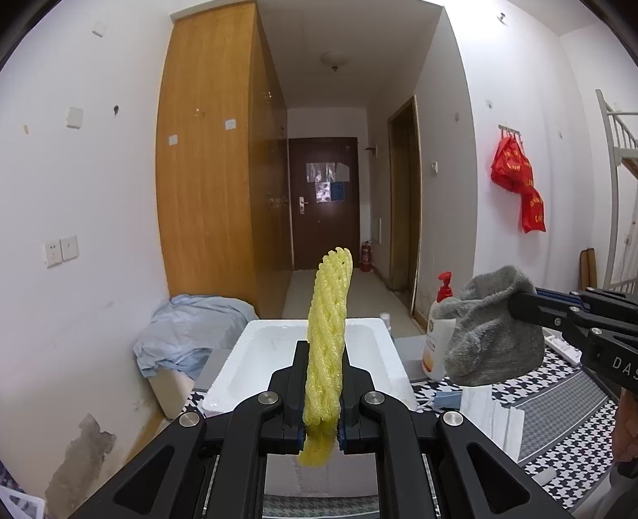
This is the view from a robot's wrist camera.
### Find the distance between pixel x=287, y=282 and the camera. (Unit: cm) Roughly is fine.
Roughly 291cm.

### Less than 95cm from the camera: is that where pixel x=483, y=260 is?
No.

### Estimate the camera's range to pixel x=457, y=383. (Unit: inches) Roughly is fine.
Roughly 5in.

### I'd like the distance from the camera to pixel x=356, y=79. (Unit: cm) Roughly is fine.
Roughly 248cm.

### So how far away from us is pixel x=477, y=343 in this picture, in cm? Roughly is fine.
Roughly 12cm.

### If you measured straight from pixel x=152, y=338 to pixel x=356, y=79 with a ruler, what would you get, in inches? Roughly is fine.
Roughly 125in.

